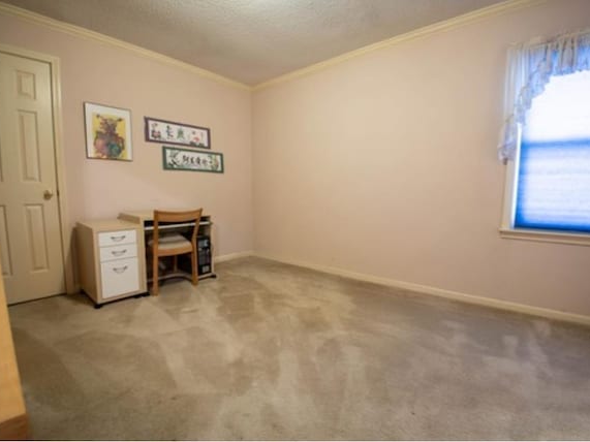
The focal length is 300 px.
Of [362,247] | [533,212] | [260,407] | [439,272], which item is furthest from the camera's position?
[362,247]

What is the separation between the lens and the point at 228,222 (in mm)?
4187

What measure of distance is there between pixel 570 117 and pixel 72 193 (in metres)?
4.14

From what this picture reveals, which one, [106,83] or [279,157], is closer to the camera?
[106,83]

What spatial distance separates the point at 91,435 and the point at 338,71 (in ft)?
11.5

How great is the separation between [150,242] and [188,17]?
6.60ft

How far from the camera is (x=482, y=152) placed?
2.51 meters

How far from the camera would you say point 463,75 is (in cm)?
255

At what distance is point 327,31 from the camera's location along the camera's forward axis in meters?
2.75

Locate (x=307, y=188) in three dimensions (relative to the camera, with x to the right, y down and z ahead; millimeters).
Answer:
(155, -403, 3750)

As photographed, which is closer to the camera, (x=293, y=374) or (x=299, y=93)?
(x=293, y=374)

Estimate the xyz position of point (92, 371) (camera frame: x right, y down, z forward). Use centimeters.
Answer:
(-111, 82, 167)

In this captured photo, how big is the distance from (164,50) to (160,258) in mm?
2217

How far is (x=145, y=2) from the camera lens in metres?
2.34

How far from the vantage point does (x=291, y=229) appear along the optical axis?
13.0 ft

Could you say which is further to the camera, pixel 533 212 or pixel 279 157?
pixel 279 157

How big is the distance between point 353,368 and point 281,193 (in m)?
2.69

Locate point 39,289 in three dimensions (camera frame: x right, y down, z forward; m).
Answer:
(-2.26, 0.61, 2.71)

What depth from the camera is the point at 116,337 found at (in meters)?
2.03

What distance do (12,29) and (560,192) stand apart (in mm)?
4456

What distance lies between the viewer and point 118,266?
2621 mm

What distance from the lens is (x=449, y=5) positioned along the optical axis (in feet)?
7.74

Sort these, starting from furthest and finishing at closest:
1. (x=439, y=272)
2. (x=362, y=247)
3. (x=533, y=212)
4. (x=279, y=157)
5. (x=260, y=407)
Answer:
1. (x=279, y=157)
2. (x=362, y=247)
3. (x=439, y=272)
4. (x=533, y=212)
5. (x=260, y=407)
